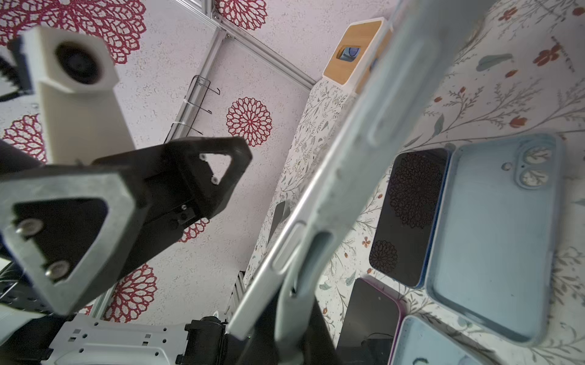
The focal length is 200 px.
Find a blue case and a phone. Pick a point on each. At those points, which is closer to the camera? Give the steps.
Blue case: at (490, 265), depth ≈ 16.8 cm
Phone: at (403, 238), depth ≈ 23.6 cm
Comparison: 16.8 < 23.6
Closer to the camera: blue case
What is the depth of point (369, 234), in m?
0.291
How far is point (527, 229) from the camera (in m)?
0.157
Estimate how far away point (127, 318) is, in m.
0.638
